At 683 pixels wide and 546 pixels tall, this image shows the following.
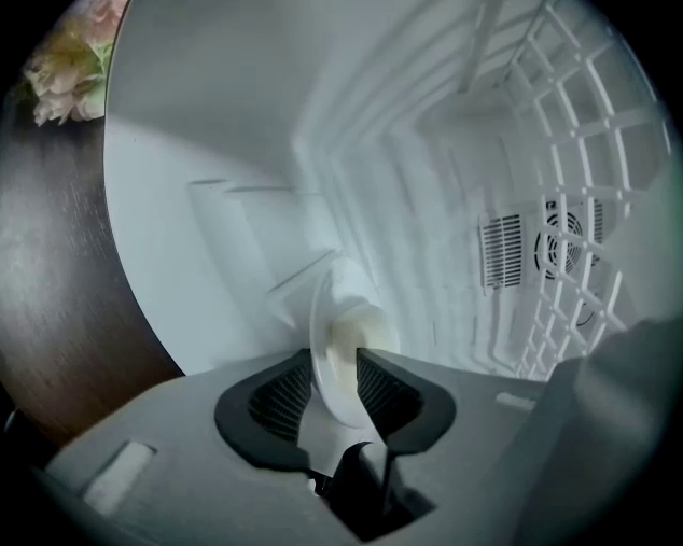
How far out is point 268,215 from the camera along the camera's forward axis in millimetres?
100

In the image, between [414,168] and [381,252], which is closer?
[414,168]

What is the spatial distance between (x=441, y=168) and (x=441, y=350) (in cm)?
26.0

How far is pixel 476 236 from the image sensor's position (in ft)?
0.497

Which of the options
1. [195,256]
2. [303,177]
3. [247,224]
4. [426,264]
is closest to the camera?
[195,256]

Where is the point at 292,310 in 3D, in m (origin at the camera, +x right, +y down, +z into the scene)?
(-0.033, 0.026, 0.106)

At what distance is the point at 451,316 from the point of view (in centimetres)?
20.1

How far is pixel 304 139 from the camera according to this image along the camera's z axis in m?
0.121

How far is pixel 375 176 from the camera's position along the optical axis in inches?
6.59

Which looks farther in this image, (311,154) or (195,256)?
(311,154)

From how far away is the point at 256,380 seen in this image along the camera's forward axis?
6.0 cm

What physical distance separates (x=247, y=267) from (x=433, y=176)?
0.631 feet

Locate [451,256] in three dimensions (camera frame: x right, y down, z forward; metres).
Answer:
(0.132, -0.019, 0.172)

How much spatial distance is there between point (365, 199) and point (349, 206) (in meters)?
0.021

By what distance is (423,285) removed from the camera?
201mm

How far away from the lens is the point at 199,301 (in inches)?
2.42

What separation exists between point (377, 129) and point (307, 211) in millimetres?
123
